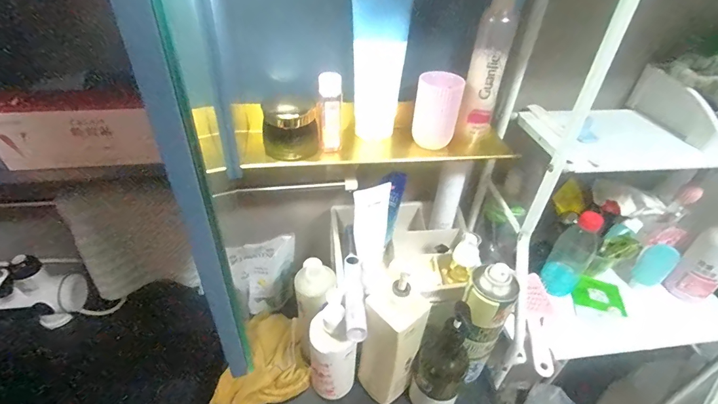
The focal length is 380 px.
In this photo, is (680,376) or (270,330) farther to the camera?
(680,376)

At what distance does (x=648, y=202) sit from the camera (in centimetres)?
67.0

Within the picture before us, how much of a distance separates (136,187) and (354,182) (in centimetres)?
32.7

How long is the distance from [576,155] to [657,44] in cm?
27.2

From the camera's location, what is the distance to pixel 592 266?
0.735m

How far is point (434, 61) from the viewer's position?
52.6cm

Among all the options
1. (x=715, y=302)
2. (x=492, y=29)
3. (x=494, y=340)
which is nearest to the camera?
(x=492, y=29)

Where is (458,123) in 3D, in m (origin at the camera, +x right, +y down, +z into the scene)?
(0.146, -0.115, 0.557)

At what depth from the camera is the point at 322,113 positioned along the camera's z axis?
0.489 meters

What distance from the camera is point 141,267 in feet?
1.968

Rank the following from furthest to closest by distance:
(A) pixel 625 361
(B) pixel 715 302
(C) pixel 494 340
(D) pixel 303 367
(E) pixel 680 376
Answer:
(A) pixel 625 361
(E) pixel 680 376
(B) pixel 715 302
(D) pixel 303 367
(C) pixel 494 340

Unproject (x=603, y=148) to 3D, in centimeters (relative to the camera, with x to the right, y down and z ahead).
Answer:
(33.2, -7.3, 51.8)

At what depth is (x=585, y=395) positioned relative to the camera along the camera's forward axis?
120.9 cm

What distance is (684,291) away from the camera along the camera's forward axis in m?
0.714

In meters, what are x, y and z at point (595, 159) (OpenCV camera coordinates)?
(0.310, -0.056, 0.498)

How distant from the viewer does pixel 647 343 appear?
65.2 centimetres

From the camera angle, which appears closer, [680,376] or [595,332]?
[595,332]

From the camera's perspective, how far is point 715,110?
0.519 metres

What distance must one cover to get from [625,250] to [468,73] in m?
0.472

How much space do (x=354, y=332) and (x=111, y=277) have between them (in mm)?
391

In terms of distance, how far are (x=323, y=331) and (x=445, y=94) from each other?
0.359 m

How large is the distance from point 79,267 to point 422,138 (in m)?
0.648

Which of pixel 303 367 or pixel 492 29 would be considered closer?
pixel 492 29
